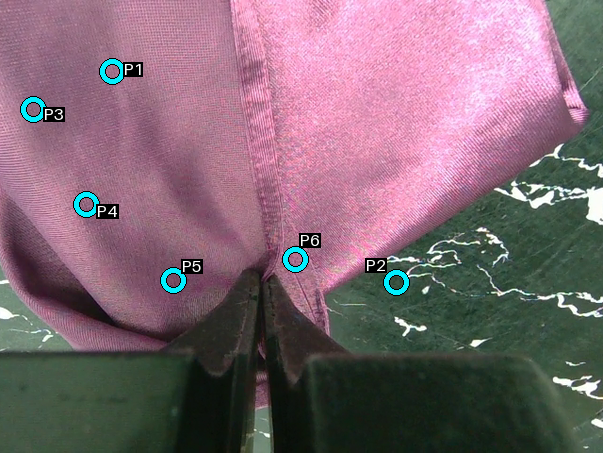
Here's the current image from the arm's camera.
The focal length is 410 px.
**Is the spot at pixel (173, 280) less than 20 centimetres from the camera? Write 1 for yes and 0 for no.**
1

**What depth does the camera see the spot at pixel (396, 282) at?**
That's 16.1 centimetres.

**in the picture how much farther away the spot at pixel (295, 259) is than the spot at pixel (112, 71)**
It's 3.4 centimetres deeper.

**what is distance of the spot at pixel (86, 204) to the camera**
About 11.1 centimetres.

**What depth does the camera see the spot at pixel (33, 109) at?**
It's roughly 9.8 centimetres from the lens.

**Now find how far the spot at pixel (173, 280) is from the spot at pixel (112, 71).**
Approximately 6.5 centimetres.

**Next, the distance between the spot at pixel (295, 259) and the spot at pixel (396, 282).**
approx 4.7 centimetres

